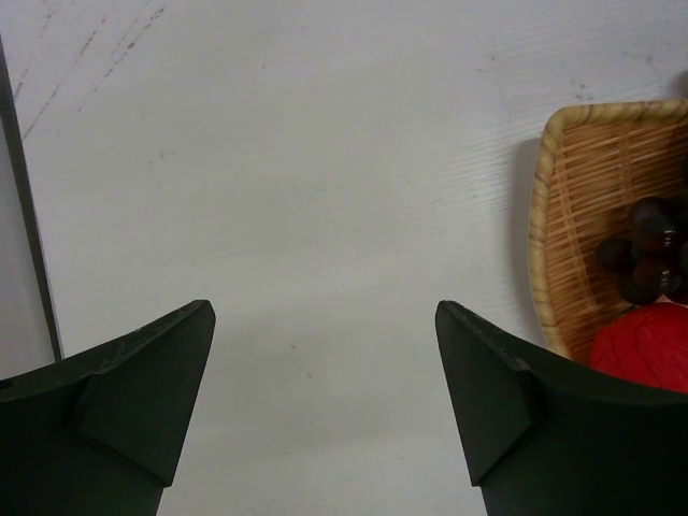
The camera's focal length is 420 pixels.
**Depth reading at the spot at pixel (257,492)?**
12.5 inches

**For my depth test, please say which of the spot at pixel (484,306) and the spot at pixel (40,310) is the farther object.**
the spot at pixel (40,310)

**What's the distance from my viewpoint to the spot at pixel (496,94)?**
10.8 inches

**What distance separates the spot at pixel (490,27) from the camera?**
10.7 inches

